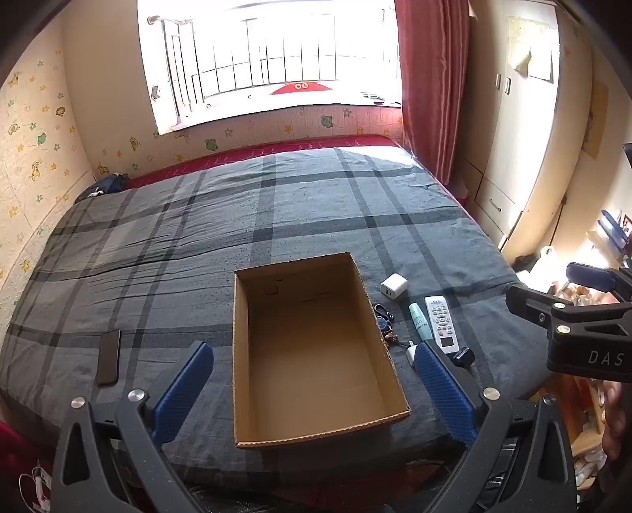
closer to camera: the dark blue cap @ (463, 356) or the white charger @ (393, 286)?
dark blue cap

Which of the white remote @ (441, 321) and pixel (383, 121) is the camera farther from?
pixel (383, 121)

How much distance separates the camera from pixel (323, 437)? Report lengths in centimetres. Just the number.
24.2

Give the depth of the empty open cardboard box @ (311, 347) relative to the camera. Report lengths in centimetres. Just the number.
43.9

From where the camera stands, is pixel (179, 141) or pixel (244, 307) closer?
pixel (244, 307)

How far away from the viewer does the light blue tube @ (418, 321) sit? Report lengths in centimetres. Just the number.
43.9

What's farther from the viewpoint: pixel (322, 386) or pixel (189, 165)?
pixel (189, 165)

What depth does the camera see pixel (354, 313) at? Report lengths in centimetres. Just the number.
48.3

